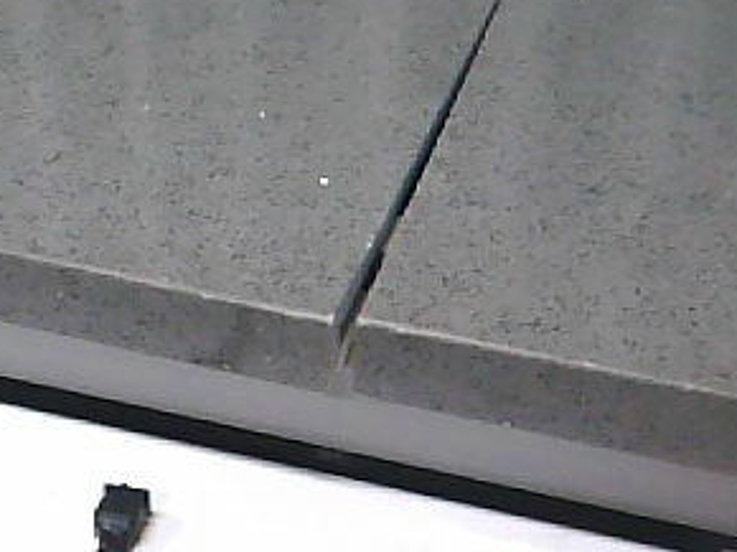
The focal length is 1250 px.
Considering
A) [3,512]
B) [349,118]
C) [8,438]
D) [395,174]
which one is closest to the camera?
[3,512]

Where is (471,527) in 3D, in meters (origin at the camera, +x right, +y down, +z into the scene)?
(0.046, 0.112, 0.552)

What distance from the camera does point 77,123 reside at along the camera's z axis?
0.633 m

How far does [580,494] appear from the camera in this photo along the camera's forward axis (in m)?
0.552

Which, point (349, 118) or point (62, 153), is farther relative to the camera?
point (349, 118)

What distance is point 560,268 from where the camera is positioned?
0.555m

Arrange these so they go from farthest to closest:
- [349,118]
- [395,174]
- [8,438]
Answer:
[349,118] > [395,174] > [8,438]

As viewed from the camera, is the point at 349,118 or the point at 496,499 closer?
the point at 496,499

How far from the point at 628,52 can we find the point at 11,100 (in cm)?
35.6

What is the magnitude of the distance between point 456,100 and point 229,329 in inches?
9.29

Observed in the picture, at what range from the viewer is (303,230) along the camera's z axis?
22.24 inches

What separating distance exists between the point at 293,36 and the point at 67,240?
0.248 meters

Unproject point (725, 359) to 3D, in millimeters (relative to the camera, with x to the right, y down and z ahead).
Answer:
(143, 34, 507)

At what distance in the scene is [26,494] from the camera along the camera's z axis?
54.5 cm

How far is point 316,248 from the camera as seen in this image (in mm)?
554

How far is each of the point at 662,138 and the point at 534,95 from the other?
75mm

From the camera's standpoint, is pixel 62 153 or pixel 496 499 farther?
pixel 62 153

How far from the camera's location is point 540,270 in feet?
1.810

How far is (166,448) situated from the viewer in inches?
22.75

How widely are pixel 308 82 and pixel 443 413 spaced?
232mm

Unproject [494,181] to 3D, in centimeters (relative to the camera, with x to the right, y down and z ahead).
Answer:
(6.1, -4.5, 61.5)

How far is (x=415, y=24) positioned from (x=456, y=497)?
0.323m

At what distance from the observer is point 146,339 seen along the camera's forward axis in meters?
0.540
